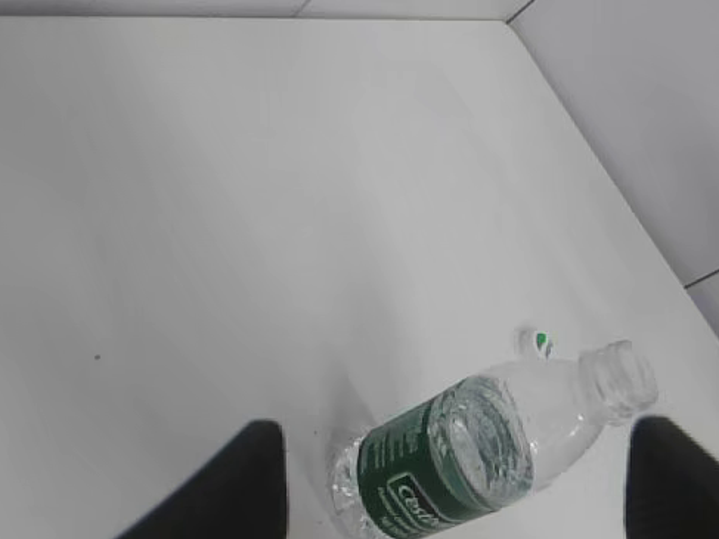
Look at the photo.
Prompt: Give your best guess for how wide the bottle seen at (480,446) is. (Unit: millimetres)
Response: 58 mm.

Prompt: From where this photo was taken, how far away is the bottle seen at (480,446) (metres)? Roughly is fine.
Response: 0.32 m.

